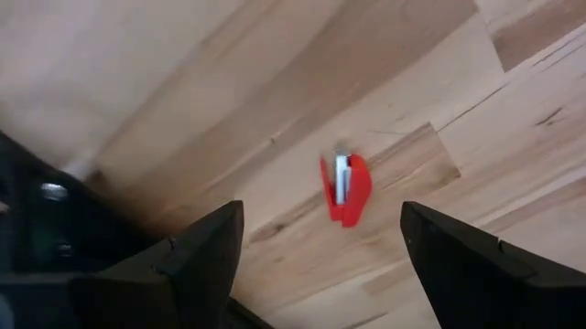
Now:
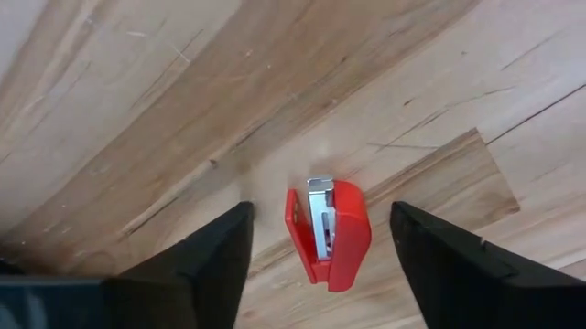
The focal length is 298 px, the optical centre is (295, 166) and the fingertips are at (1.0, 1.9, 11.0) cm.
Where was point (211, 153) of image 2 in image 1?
[273, 133]
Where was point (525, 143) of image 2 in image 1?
[458, 131]
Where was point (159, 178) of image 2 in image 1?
[236, 151]
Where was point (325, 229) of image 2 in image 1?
[344, 183]
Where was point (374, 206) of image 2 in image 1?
[372, 170]
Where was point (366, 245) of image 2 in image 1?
[367, 195]
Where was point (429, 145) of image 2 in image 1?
[403, 132]
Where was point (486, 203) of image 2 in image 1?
[440, 171]
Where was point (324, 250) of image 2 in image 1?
[342, 197]
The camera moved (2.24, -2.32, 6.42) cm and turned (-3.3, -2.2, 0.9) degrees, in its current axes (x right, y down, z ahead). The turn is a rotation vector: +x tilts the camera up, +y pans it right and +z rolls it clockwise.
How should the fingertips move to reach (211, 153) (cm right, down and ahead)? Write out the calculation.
In image 1: (273, 133)
Lens distortion: small
Without the rotation = (273, 133) rotated by (3.3, 2.2, -0.9) degrees = (284, 116)
Parallax in x = 284 − 211 = 73 px
Pixels from centre = 284 − 295 = -11 px
Depth = (focal length × move right − pixels from centre × move ahead) / parallax = (298 × 2.24 − (-11) × 6.42) / 73 = (667.52 − (-70.62)) / 73 = 738.14 / 73 = 10.1 cm
Right of the camera = (x − centre x) × depth / focal length = (211 − 295) × 10.1 / 298 = -2.8 cm
Down from the camera = (y − centre y) × depth / focal length = (153 − 166) × 10.1 / 298 = -0.4 cm
From the fingertips = (right, down, depth) − fingertips = (-2.8, -0.4, 10.1) − (1.0, 1.9, 11.0) = (-3.8, -2.3, -0.9) cm
Between the fingers? no
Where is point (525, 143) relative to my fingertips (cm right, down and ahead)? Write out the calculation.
In image 1: (458, 131)
Lens distortion: small
Without the rotation = (458, 131) rotated by (3.3, 2.2, -0.9) degrees = (474, 110)
Parallax in x = 474 − 525 = -51 px
Pixels from centre = 474 − 295 = 179 px
Depth = (focal length × move right − pixels from centre × move ahead) / parallax = (298 × 2.24 − 179 × 6.42) / (-51) = (667.52 − 1149.18) / (-51) = -481.66 / (-51) = 9.4 cm
Right of the camera = (x − centre x) × depth / focal length = (525 − 295) × 9.4 / 298 = 7.3 cm
Down from the camera = (y − centre y) × depth / focal length = (143 − 166) × 9.4 / 298 = -0.7 cm
From the fingertips = (right, down, depth) − fingertips = (7.3, -0.7, 9.4) − (1.0, 1.9, 11.0) = (6.3, -2.6, -1.6) cm
Between the fingers? no
